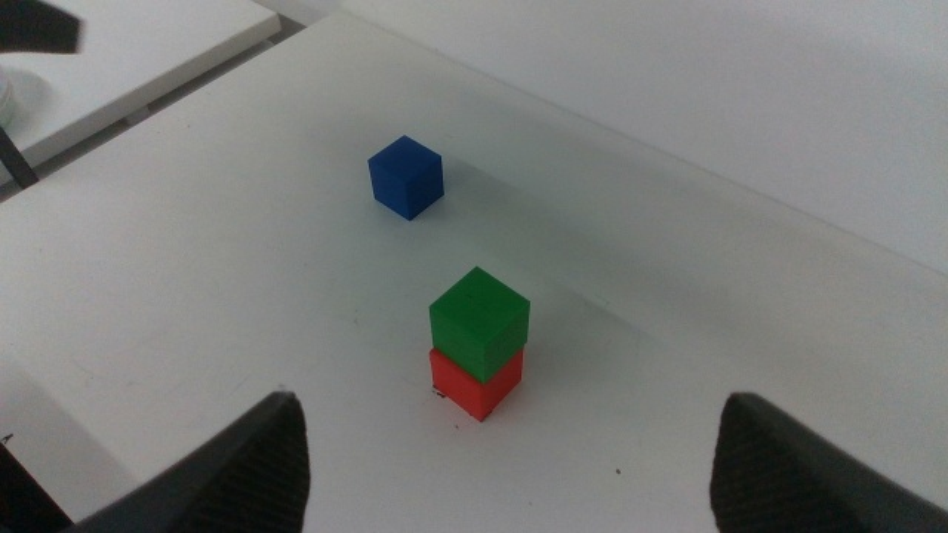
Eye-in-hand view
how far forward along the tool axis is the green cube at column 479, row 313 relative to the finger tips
0.311 meters.
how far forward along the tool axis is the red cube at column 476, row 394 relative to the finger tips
0.325 meters.
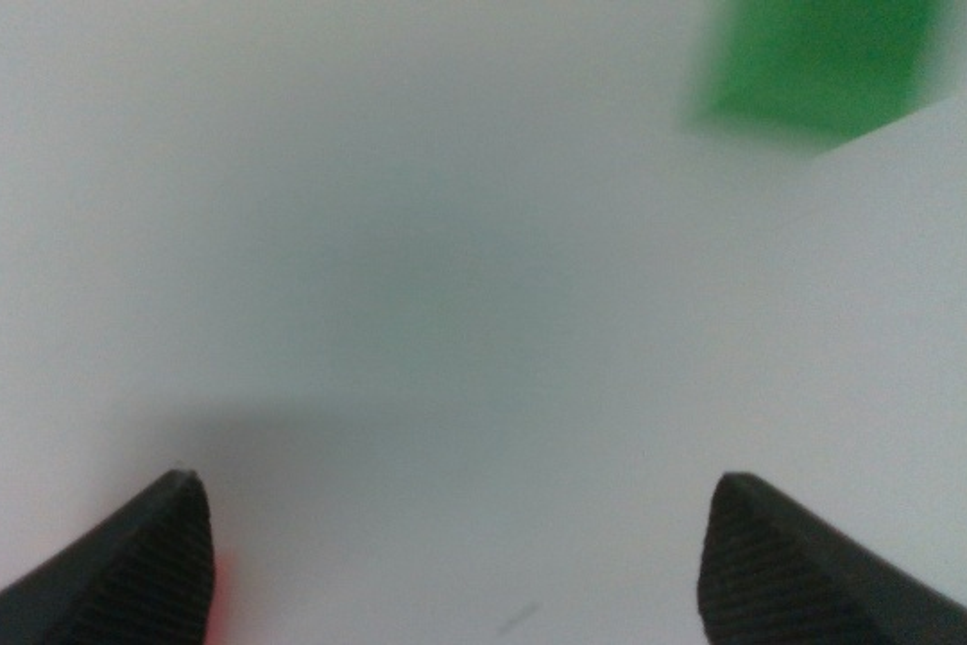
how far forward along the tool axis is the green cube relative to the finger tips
0.138 meters.
